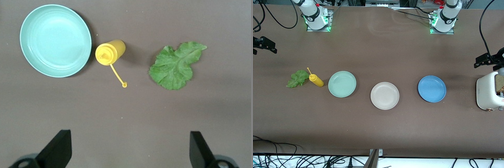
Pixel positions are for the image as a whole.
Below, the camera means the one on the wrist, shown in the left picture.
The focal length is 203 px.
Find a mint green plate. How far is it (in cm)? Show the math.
Position in the image: (56, 39)
Edge pixels: (29, 14), (82, 68)
Apparent size = √((82 - 29)² + (68 - 14)²) = 76 px
Actual size ≈ 20.0 cm
Distance = focal length · actual size / apparent size = 203 · 20.0 / 76 = 53.4 cm
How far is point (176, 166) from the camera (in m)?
0.64
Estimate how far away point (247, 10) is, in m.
0.53
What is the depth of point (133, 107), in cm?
60.3
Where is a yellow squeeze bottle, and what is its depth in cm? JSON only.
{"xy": [110, 52], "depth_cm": 41.8}
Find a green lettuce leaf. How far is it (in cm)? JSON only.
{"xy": [176, 65], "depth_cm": 55.8}
